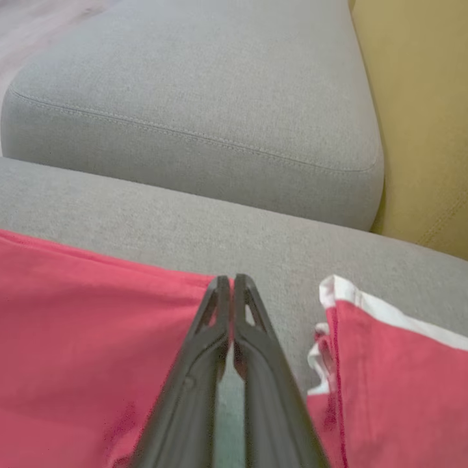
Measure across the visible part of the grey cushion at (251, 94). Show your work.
Physical size ≈ 52.8 cm
Opposite edges: (44, 52), (375, 119)
Apparent size = √((375 - 44)² + (119 - 52)²) = 338 px
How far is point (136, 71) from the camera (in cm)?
47.4
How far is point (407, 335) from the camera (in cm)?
16.8
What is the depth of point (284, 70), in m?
0.55
